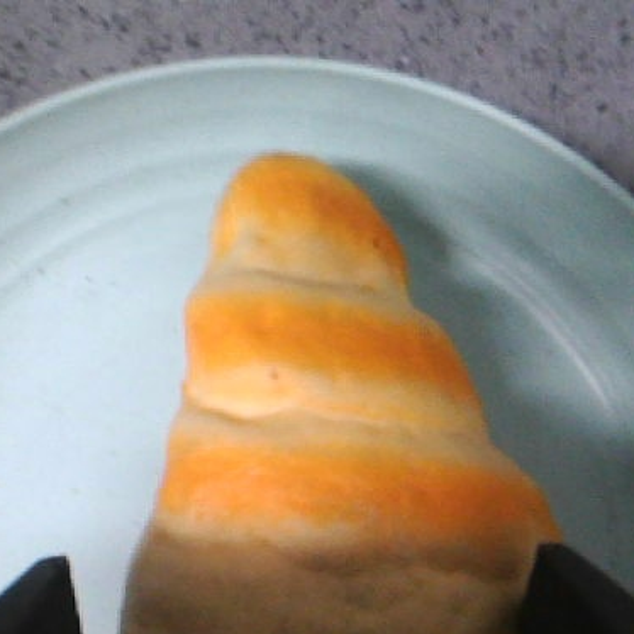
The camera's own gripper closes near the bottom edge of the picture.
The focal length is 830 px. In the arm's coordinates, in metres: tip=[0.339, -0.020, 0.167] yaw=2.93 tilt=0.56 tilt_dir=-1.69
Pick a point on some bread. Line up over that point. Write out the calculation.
Bread: at (333, 560)
Going straight down, the gripper lands at: (316, 614)
Offset right in the image ≈ 0.002 m
Offset up in the image ≈ 0.008 m
Image right, in the arm's axes = (cos(yaw), sin(yaw)) = (cos(2.93), sin(2.93)) = (-0.978, 0.210)
Image up, in the arm's axes = (-sin(yaw), cos(yaw)) = (-0.210, -0.978)
Move = offset right × image right + offset up × image up = 0.002 × (-0.978, 0.210) + 0.008 × (-0.210, -0.978) = (-0.004, -0.007) m
Goal = tip + move = (0.339, -0.020) + (-0.004, -0.007) = (0.335, -0.027) m
Length of the move = √((-0.004)² + (-0.007)²) = 0.008 m
Already lined up (within 0.02 m)? 0.008 < 0.02, so yes
